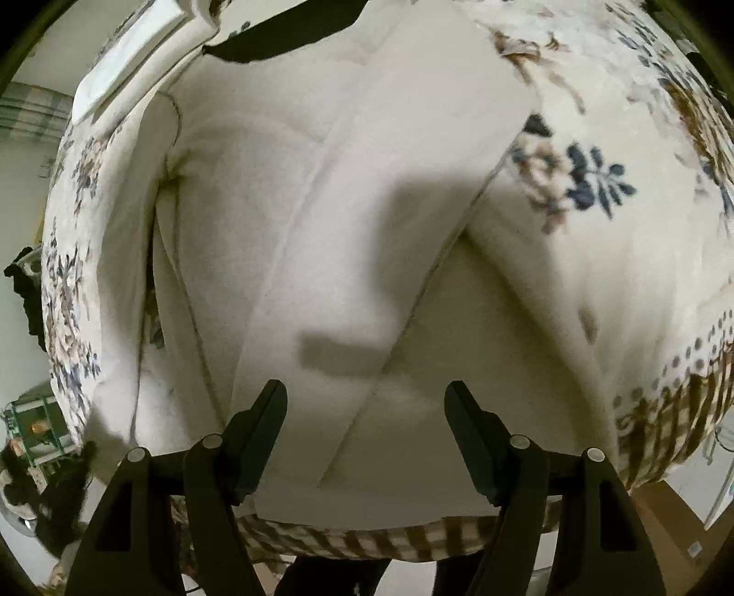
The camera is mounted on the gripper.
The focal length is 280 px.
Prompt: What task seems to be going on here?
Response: A cream-white garment laid out on a patterned cover seems to be getting folded or straightened.

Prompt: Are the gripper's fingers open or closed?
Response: Open

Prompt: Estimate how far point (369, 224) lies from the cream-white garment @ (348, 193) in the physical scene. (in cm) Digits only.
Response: 2.2

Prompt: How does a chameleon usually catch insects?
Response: It shoots out its long, sticky tongue to grab them.

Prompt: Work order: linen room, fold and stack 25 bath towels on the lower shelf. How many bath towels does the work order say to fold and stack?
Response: 25 bath towels

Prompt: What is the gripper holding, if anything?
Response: Nothing

